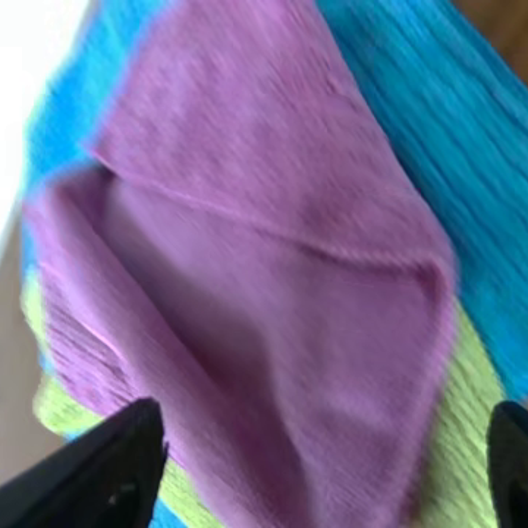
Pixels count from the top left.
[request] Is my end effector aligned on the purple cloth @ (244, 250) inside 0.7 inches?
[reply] no
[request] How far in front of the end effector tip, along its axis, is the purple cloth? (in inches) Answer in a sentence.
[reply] Ignoring sideways offset, the purple cloth is ahead of the fingertips along the gripper's axis by 2.9 inches.
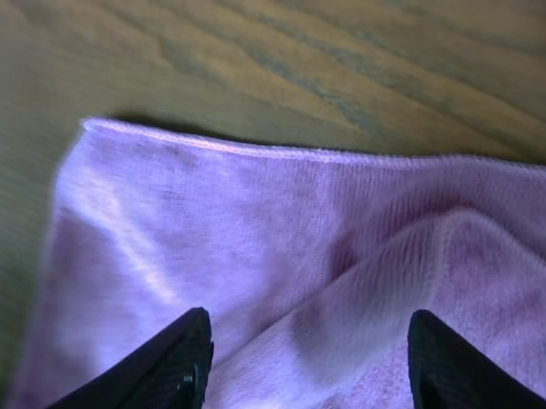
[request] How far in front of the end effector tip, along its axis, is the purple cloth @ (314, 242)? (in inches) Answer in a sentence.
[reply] Ignoring sideways offset, the purple cloth is ahead of the fingertips along the gripper's axis by 2.7 inches.
